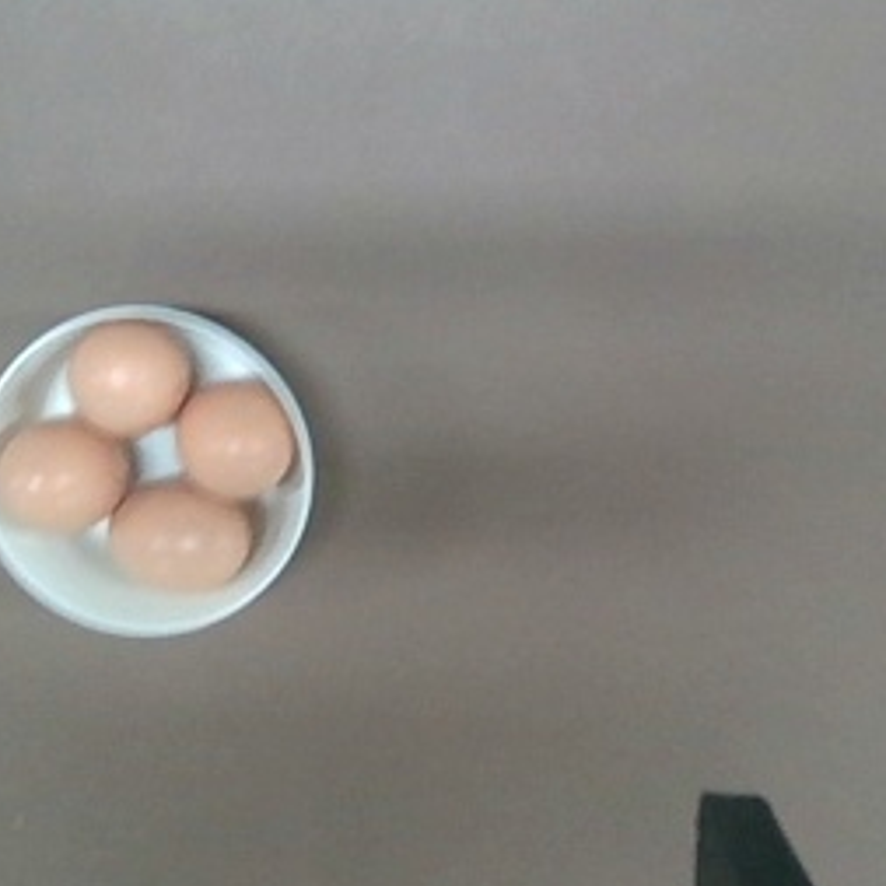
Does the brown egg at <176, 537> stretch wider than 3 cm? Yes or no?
Yes.
